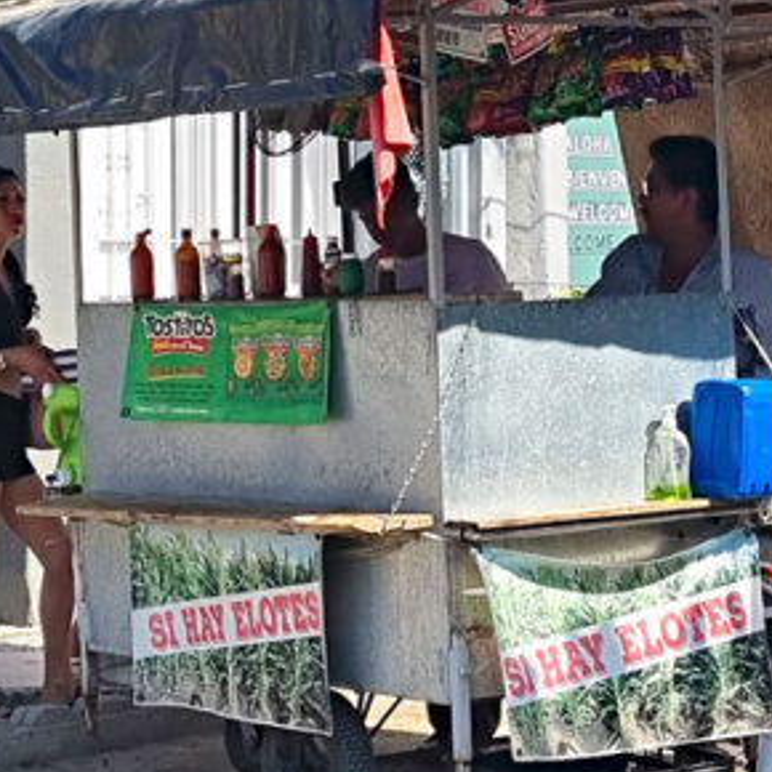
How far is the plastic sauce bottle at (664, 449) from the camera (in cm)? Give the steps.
Edge pixels: (669, 408), (668, 502)
True size ~ 26.2 cm
Apparent size = sqrt((669 - 668)**2 + (502 - 408)**2) = 94 px
Focal length ~ 2460 px
Distance from the camera = focal length * true size / apparent size = 2460 * 26.2 / 94 = 685.7 cm
